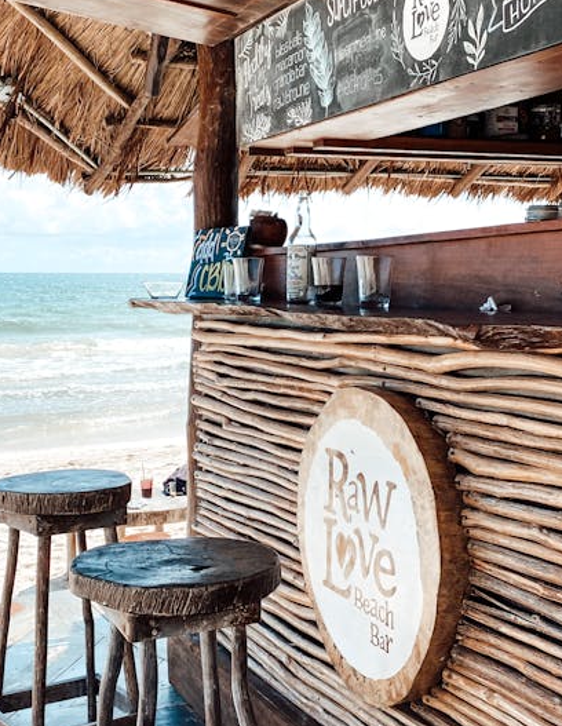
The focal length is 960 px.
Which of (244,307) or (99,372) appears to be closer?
(244,307)

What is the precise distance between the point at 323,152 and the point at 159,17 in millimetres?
919

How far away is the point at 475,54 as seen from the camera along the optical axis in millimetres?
2497

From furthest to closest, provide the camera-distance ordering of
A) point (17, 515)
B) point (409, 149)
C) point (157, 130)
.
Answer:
point (157, 130) → point (409, 149) → point (17, 515)

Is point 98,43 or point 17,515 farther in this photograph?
point 98,43

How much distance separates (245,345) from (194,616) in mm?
1439

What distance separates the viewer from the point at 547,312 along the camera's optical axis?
2.09 m

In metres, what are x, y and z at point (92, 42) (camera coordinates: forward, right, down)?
(4.78, -0.94, -1.61)

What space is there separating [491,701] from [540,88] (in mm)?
1712

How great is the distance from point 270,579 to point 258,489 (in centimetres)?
120

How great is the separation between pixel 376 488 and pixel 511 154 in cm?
263

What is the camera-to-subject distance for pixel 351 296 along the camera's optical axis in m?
3.03

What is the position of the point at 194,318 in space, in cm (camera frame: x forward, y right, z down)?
(375, -33, -17)

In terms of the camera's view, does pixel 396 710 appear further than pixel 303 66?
No

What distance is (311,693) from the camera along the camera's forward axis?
2848 mm

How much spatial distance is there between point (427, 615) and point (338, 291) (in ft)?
3.66

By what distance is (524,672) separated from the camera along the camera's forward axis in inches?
78.5

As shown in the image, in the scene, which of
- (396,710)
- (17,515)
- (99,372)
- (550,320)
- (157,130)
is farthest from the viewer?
(99,372)

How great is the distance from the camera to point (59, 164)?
19.9 feet

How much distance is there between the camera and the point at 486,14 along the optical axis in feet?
8.02

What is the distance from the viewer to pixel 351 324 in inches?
87.8

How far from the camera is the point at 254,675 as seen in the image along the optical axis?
322 cm

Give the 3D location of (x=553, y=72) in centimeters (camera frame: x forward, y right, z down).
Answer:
(253, 73, -78)
